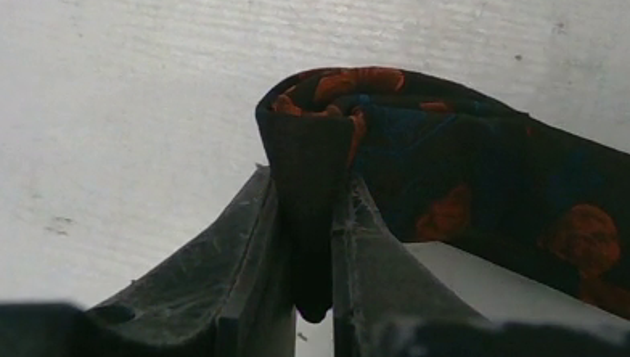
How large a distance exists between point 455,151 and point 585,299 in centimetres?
7.1

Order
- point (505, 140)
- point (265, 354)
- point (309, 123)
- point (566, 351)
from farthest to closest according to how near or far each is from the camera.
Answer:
point (505, 140), point (309, 123), point (265, 354), point (566, 351)

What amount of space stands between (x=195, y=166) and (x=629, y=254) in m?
0.133

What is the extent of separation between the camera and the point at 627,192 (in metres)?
0.195

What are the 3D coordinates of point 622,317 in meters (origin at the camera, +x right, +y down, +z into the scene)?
(0.091, 0.040, 0.206)

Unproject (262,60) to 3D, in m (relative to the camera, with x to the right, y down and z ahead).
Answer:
(-0.016, -0.038, 0.218)

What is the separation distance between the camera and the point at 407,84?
0.171 metres

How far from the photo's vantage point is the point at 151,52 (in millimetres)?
224

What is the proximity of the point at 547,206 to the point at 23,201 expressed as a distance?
6.58 inches

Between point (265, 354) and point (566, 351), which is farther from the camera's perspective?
point (265, 354)

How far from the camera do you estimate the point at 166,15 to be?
22.2cm

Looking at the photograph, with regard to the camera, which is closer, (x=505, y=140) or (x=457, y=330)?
(x=457, y=330)

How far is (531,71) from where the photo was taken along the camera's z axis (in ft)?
0.675

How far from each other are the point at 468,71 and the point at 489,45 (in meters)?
0.010

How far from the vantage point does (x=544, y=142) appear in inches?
7.75

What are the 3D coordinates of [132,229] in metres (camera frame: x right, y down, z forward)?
(-0.059, 0.016, 0.230)

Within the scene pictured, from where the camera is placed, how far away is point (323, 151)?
0.393 ft

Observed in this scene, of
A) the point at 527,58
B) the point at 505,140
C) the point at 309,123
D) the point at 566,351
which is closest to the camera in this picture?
the point at 566,351

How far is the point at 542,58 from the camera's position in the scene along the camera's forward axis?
0.672 ft

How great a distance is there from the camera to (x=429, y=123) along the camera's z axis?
0.163 meters

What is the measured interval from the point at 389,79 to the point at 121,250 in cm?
11.4

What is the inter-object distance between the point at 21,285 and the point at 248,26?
0.376 ft

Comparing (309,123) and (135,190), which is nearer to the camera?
(309,123)
